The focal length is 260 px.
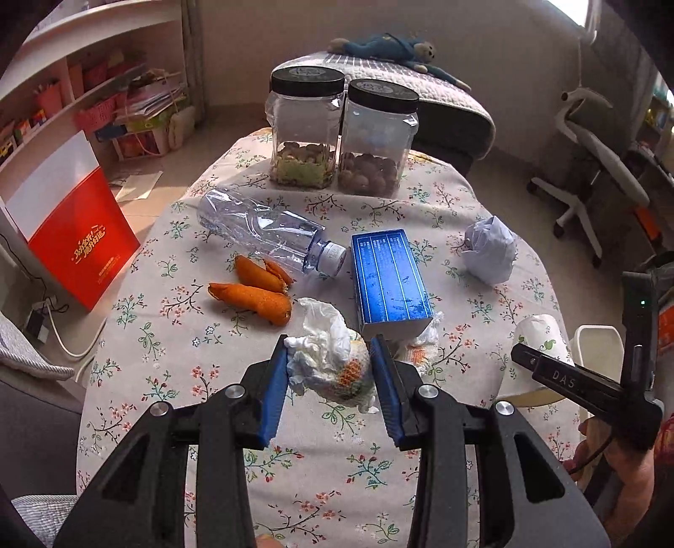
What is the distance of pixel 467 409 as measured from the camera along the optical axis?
68 mm

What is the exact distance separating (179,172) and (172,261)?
30.09 inches

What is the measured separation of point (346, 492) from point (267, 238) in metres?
0.245

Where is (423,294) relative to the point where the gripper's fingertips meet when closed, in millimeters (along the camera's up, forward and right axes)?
(22, 77, 76)

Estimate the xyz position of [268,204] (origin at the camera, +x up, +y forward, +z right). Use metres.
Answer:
(0.099, 0.326, -0.083)

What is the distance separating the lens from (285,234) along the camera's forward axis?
24.9cm

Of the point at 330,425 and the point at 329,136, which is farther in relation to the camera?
the point at 329,136

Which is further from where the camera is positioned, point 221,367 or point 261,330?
point 261,330

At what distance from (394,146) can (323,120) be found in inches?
3.84

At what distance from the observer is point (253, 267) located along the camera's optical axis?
0.846 feet

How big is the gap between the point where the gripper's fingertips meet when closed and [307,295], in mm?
138

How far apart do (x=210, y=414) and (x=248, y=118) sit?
1.377 m

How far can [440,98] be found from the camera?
17.89 inches

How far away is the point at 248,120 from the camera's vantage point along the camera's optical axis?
1.063 m

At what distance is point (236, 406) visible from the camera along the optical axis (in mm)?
69

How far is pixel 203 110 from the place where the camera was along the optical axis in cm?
97.5

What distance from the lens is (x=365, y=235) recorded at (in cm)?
26.4

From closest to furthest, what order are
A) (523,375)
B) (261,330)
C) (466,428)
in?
1. (466,428)
2. (523,375)
3. (261,330)

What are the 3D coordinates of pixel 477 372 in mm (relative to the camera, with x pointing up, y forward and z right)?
(-98, 230, 153)

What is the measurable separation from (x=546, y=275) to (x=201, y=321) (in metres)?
0.494

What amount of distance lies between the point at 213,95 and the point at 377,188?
1201mm

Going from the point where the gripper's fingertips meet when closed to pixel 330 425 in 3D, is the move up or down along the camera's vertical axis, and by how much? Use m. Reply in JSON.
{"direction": "down", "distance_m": 0.089}

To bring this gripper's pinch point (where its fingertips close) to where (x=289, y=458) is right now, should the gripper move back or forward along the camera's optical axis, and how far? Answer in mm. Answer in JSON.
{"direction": "forward", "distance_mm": 45}

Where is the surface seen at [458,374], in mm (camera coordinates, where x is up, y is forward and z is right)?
(-97, 229, 129)

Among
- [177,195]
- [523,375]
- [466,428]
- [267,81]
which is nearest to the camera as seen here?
[466,428]

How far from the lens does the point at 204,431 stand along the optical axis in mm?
55
